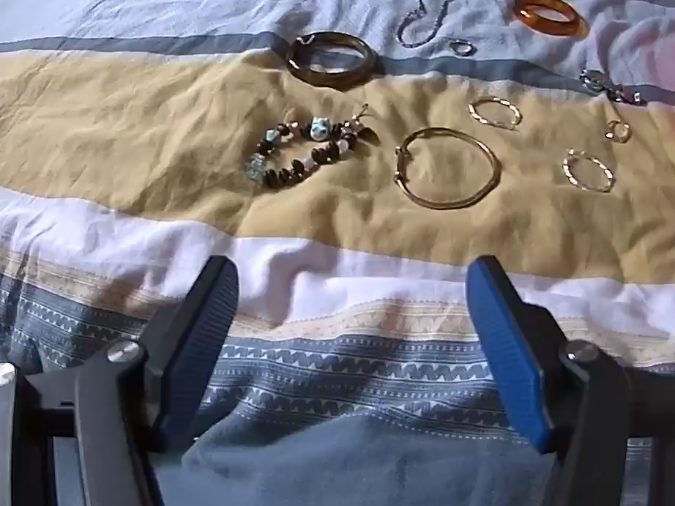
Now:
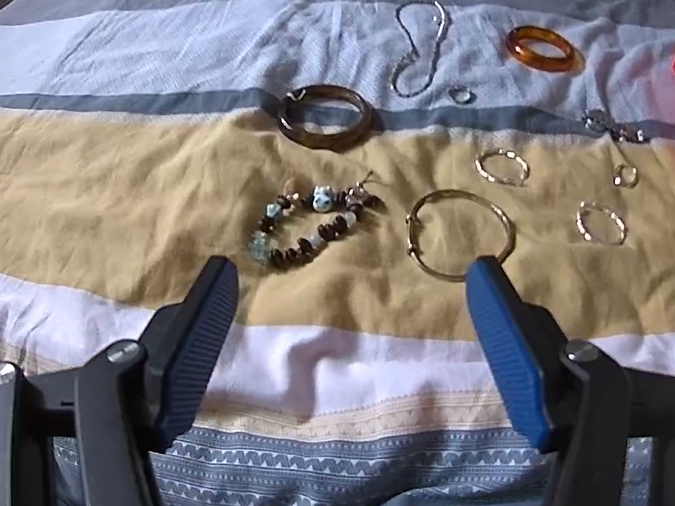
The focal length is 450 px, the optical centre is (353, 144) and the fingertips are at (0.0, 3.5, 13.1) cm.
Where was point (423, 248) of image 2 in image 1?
[410, 176]
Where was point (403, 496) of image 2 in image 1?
[354, 413]
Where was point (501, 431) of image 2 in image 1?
[464, 346]
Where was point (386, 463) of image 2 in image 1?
[339, 359]
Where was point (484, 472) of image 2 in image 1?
[442, 388]
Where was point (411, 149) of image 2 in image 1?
[409, 91]
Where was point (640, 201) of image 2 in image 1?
[630, 156]
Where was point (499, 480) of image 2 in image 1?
[459, 394]
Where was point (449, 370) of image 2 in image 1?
[420, 283]
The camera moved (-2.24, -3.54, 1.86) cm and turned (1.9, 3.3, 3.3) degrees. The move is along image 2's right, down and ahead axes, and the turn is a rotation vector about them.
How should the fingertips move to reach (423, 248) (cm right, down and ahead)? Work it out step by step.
Match in image 1: (410, 176)
Lens distortion: small
With the camera's turn undone = (410, 176) rotated by (-1.9, -3.3, -3.3) degrees = (386, 188)
Parallax in y = 188 - 248 = -60 px
Pixels from centre = 188 - 144 = 44 px
Depth = (focal length * move down - pixels from centre * move ahead) / parallax = (450 * (-3.54) - 44 * 1.86) / (-60) = (-1593 - 81.84) / (-60) = -1674.84 / (-60) = 27.9 cm
Right of the camera ~ 4.5 cm
Down from the camera ~ 6.6 cm
From the fingertips = (right, down, depth) - fingertips = (4.5, 6.6, 27.9) - (0.0, 3.5, 13.1) = (4.5, 3.1, 14.8) cm
Between the fingers? no
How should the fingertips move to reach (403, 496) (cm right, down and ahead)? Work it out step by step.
Match in image 1: (354, 413)
Lens distortion: too large to triangulate
Depth ~ 15.1 cm
Right of the camera ~ 2.2 cm
Down from the camera ~ 15.4 cm
From the fingertips = (right, down, depth) - fingertips = (2.2, 15.4, 15.1) - (0.0, 3.5, 13.1) = (2.2, 11.9, 2.0) cm
Between the fingers? no
